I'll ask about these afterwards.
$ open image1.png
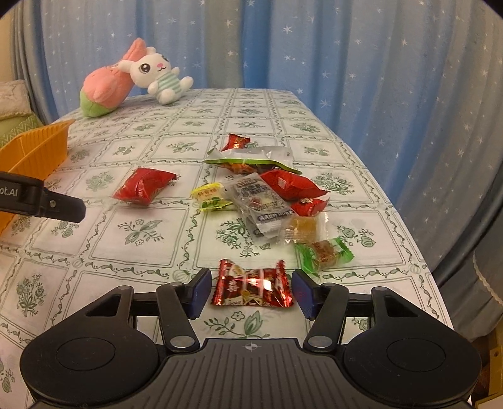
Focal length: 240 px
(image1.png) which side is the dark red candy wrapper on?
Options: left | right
left
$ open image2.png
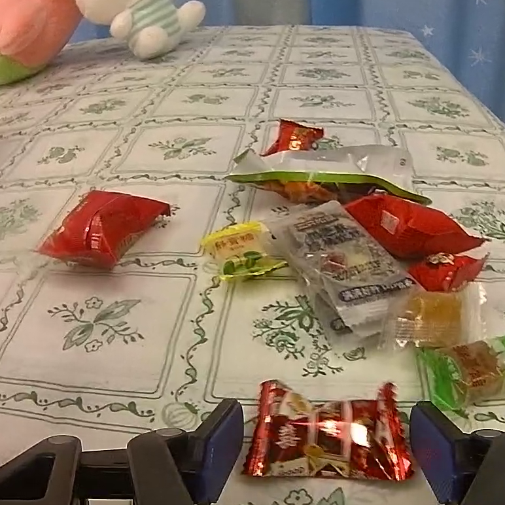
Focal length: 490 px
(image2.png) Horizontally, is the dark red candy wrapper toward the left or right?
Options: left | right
left
